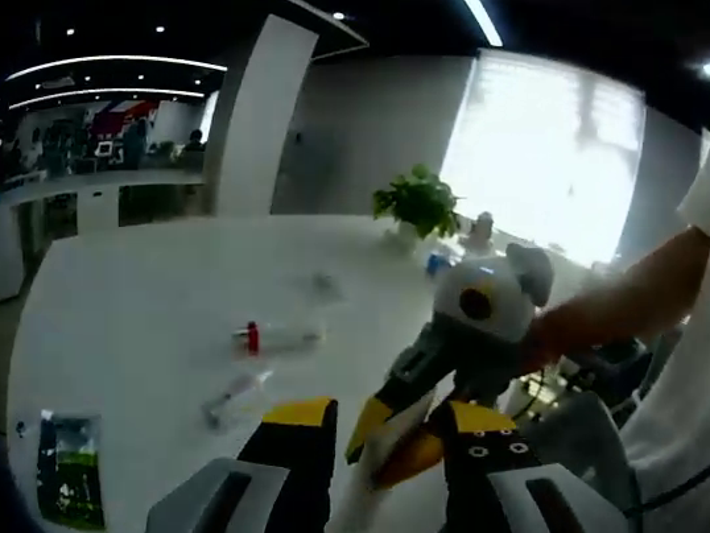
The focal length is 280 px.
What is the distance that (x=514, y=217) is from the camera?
81.97 inches

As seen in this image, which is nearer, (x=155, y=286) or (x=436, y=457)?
(x=436, y=457)

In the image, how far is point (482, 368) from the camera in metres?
0.182

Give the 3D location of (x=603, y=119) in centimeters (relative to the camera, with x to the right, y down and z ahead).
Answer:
(206.9, -133.0, 142.6)

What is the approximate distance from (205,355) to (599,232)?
2.580 meters

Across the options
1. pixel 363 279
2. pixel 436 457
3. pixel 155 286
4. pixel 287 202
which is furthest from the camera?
pixel 287 202

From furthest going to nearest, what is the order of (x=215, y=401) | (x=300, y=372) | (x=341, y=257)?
(x=341, y=257)
(x=300, y=372)
(x=215, y=401)

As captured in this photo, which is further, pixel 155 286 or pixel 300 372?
pixel 155 286

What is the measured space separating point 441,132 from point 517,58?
1.142 meters

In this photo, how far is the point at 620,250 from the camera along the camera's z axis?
150.1 centimetres

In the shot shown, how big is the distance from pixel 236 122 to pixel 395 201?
6.493 feet

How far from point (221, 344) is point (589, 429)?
52.0 centimetres

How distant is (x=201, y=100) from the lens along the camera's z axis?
4.126 meters

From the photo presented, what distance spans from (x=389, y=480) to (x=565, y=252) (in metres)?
2.434

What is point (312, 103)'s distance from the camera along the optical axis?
315.8 cm

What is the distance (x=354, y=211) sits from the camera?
302.1 centimetres

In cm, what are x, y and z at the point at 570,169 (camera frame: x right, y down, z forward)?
(175.7, -84.4, 171.3)

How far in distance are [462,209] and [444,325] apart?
2.387 m

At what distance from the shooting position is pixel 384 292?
73.0cm

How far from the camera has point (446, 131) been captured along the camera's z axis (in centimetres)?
230.9

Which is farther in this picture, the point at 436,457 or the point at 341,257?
the point at 341,257

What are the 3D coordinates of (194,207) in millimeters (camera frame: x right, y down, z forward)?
(-1626, -589, 2438)

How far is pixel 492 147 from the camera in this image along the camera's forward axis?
2.099 meters
